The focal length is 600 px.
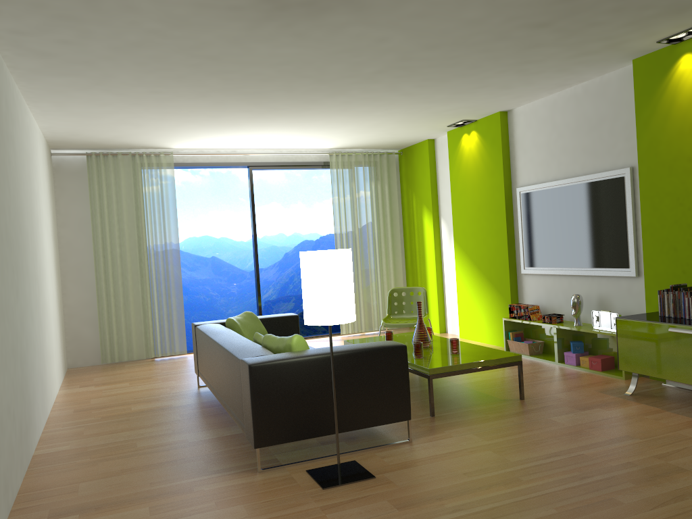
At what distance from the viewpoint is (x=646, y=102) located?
190 inches

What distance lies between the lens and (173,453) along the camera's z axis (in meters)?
3.85

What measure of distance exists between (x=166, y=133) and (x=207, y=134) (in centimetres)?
45

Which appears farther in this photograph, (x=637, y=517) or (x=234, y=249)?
(x=234, y=249)

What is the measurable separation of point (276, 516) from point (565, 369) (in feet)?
11.7

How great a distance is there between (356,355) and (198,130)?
3929mm

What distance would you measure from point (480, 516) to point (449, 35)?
2997 millimetres

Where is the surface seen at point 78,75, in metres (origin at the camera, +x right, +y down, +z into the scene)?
(-1.96, -1.35, 4.39)

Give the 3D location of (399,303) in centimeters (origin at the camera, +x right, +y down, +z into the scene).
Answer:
(60, 49, 680)

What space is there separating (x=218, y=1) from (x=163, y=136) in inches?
149

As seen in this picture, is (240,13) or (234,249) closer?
(240,13)

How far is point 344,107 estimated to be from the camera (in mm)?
5953

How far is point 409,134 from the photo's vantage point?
302 inches

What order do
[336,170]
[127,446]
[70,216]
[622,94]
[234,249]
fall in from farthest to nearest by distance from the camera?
[234,249]
[336,170]
[70,216]
[622,94]
[127,446]

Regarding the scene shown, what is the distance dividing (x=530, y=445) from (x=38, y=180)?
4765 millimetres

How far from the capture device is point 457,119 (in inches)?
272

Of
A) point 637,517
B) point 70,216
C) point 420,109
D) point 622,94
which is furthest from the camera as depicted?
point 70,216

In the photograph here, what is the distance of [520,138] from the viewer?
6.46m

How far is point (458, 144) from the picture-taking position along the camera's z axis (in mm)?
7395

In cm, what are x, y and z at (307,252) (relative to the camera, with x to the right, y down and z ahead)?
(-21, -4, 318)

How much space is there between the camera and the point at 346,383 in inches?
141

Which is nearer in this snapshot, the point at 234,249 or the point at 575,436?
the point at 575,436

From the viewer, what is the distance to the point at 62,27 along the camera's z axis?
11.4 ft
